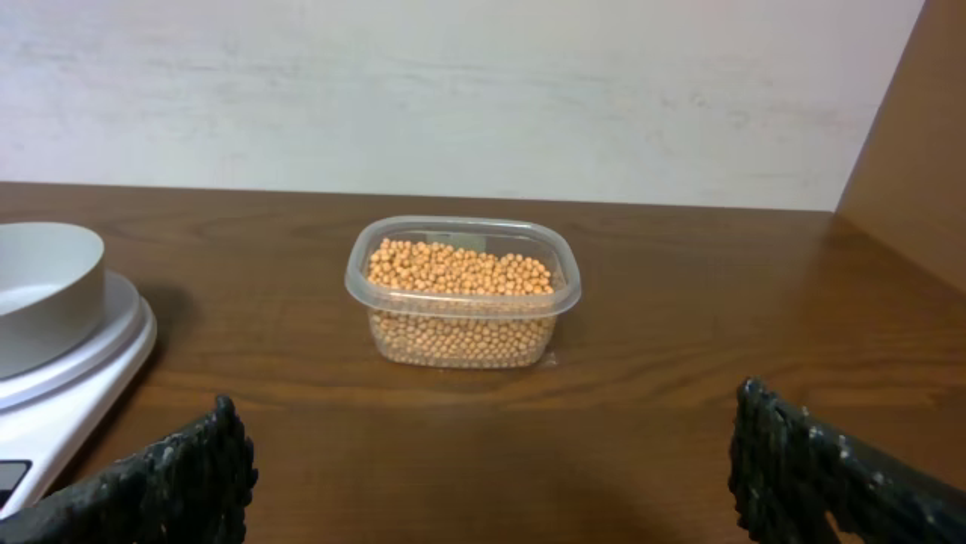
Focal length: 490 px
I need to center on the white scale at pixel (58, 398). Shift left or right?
left

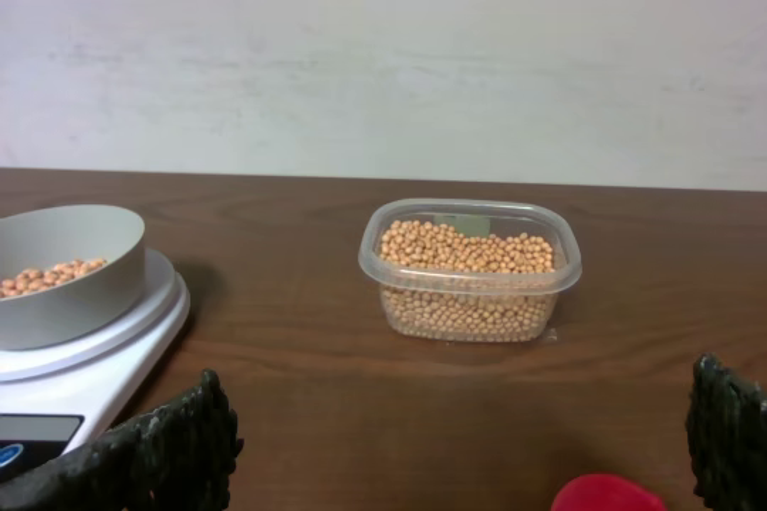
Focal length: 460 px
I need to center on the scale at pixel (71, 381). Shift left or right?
left

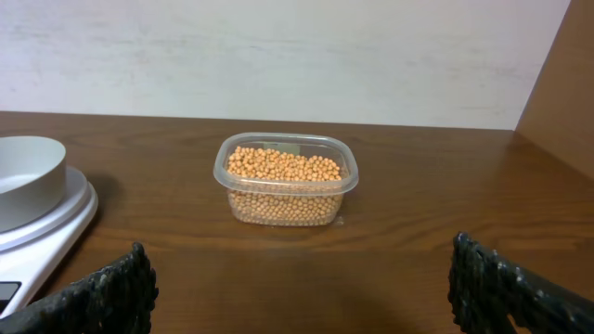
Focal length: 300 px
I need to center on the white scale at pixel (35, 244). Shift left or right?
left

